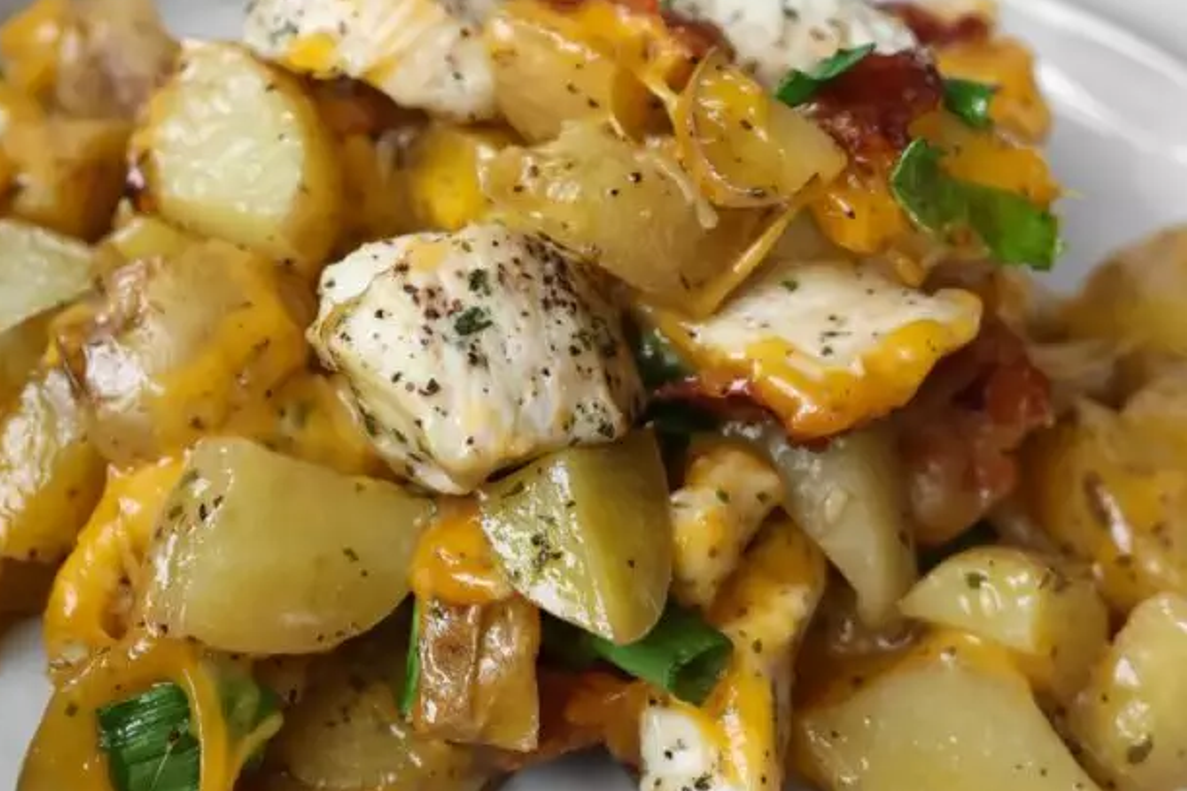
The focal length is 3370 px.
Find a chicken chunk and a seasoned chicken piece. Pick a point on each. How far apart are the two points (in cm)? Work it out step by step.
Chicken chunk: at (474, 351), depth ≈ 33.9 cm
Seasoned chicken piece: at (739, 716), depth ≈ 33.7 cm
Gap in the image plane ≈ 4.5 cm
Depth gap = 33.9 − 33.7 = 0.2 cm
Straight-line distance = √(gap in the image plane² + depth gap²) = √(4.5² + 0.2²) = 4.5 cm
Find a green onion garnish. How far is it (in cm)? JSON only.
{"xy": [656, 654], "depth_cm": 33.9}
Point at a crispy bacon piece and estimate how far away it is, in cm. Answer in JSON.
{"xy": [970, 431], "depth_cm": 36.1}
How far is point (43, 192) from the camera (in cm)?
38.4
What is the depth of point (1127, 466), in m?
0.364
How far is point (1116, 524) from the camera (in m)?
0.361
